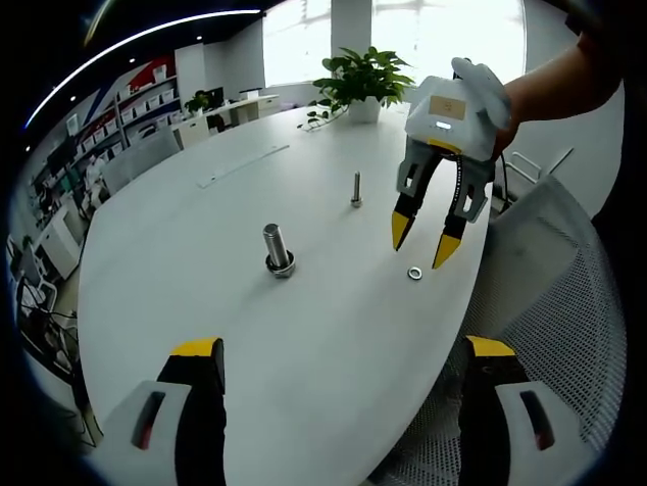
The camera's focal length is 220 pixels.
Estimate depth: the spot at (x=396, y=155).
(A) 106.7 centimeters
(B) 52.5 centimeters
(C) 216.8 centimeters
B
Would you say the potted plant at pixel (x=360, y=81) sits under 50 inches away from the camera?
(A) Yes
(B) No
A
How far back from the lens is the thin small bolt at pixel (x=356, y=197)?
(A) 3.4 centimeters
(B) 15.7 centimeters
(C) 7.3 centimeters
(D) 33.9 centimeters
D
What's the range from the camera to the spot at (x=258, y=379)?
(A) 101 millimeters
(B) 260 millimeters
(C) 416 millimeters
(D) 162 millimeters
D
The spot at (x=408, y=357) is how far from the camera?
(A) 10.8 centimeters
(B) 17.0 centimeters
B
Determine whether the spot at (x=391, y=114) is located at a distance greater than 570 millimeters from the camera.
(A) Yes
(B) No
A
